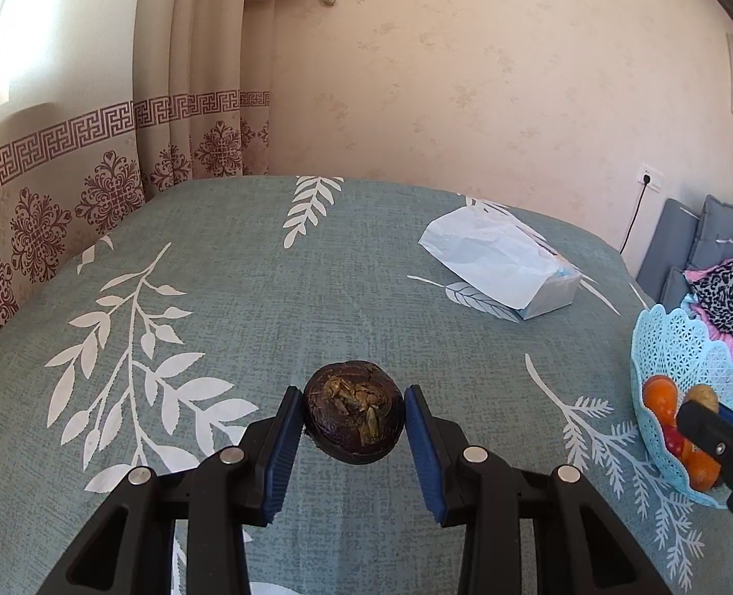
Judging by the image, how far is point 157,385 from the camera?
0.174m

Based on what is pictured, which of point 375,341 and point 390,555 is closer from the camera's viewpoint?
point 390,555

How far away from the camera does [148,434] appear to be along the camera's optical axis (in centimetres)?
14.6

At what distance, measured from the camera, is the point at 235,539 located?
0.046 m

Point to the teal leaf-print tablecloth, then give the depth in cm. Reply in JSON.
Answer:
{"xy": [232, 292], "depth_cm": 25.7}

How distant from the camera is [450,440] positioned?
8.3cm

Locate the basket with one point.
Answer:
[668,344]

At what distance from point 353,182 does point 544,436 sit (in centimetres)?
38.5

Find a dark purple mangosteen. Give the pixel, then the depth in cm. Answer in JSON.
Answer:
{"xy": [353, 412], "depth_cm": 10.5}

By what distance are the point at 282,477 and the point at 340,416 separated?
0.107 ft

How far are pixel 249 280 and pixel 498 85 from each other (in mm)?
1028

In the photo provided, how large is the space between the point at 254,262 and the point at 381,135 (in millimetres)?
830

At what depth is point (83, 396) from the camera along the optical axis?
148 millimetres

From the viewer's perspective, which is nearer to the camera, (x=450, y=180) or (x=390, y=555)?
(x=390, y=555)

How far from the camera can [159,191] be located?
0.451m

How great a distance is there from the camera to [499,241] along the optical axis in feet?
0.876

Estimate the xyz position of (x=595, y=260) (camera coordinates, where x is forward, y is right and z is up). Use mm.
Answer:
(392, 347, 61)

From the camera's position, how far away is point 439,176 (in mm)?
1014

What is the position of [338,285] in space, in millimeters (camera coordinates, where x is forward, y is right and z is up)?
(282, -24, 11)

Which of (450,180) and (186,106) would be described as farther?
(450,180)
